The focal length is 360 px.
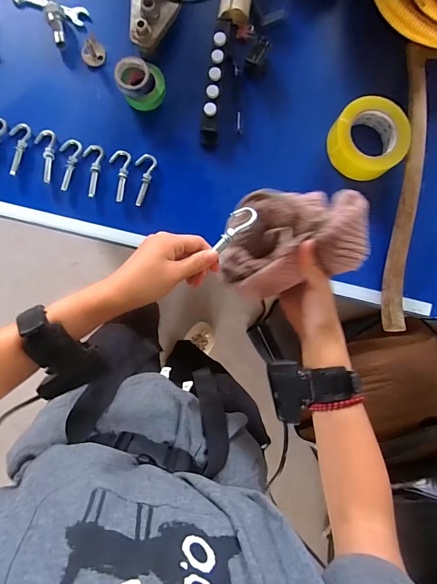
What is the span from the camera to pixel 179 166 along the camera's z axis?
1.953 feet

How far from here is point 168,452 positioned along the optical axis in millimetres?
369

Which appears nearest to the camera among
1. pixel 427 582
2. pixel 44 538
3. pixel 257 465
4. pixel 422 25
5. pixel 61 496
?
pixel 44 538

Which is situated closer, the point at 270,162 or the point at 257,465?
the point at 257,465

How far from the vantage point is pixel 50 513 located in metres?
0.202

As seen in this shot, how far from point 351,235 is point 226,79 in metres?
0.386

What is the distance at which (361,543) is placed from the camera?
331 mm

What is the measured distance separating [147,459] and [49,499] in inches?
5.69

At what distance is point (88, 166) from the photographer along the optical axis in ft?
1.934

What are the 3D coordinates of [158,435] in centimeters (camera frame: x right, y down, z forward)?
(-6.5, 15.5, 39.1)

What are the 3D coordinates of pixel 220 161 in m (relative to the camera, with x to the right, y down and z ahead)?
(0.004, -0.214, 0.595)

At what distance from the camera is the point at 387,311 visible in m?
0.591

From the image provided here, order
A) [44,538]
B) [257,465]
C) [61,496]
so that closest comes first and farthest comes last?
1. [44,538]
2. [61,496]
3. [257,465]

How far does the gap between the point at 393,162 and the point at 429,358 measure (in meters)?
1.094

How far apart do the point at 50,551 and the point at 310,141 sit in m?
0.652

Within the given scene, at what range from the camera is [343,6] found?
0.645m

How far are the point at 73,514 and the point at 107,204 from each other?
48.0cm

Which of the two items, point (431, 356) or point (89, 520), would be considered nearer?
point (89, 520)

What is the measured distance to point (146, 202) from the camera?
0.593 meters

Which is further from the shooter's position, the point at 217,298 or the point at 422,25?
the point at 217,298

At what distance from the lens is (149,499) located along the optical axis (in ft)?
0.797

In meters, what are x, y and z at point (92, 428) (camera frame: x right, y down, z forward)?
(-0.134, 0.144, 0.384)

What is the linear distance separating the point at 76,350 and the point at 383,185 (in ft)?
1.775
